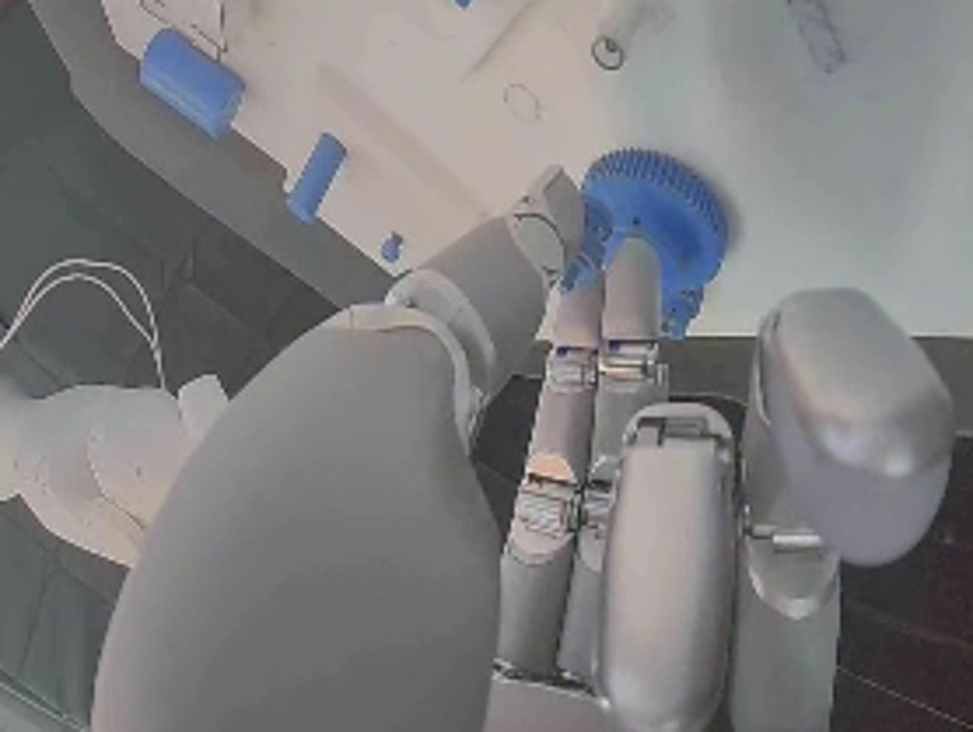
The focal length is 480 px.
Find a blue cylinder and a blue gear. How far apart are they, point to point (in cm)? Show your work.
Blue cylinder: at (327, 155), depth ~ 24.1 cm
Blue gear: at (642, 190), depth ~ 14.4 cm
Gap across the image ~ 14.3 cm
Depth gap = 24.1 - 14.4 = 9.7 cm
Distance = sqrt(gap across the image**2 + depth gap**2) = sqrt(14.3**2 + 9.7**2) = 17.3 cm
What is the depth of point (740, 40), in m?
0.095
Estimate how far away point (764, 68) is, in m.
0.097
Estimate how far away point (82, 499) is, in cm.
29.7
